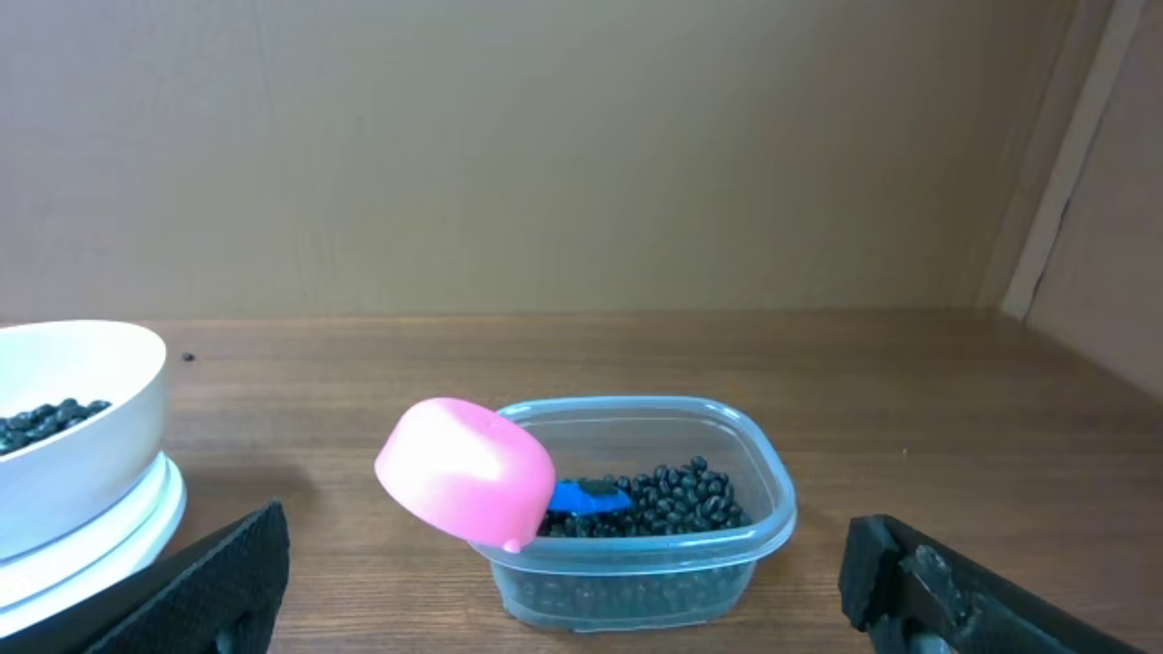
Which side of the image is free of the bowl at pixel (86,360), right or left?
[A] right [B] left
Answer:
A
Hit the bowl at pixel (86,360) sideways toward the farthest side edge of the frame. Which way is that, right or left?
[A] left [B] right
Answer:
B
